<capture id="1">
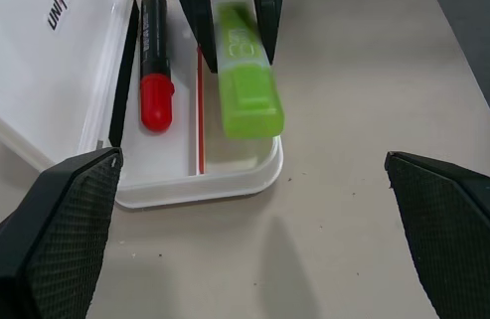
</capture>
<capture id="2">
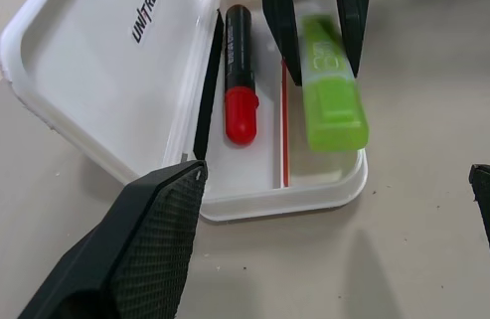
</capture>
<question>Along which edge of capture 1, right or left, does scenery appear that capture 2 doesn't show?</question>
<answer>Right</answer>
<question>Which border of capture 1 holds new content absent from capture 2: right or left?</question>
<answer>Right</answer>
